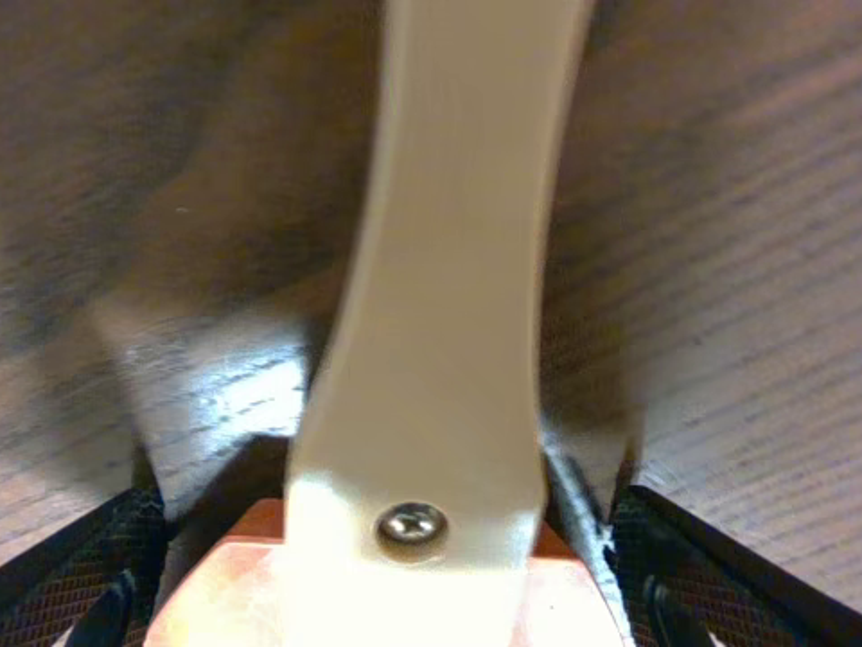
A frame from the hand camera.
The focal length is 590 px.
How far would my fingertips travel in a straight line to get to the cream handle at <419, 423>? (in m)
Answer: 0.035 m
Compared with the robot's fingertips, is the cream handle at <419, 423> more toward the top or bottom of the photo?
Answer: top
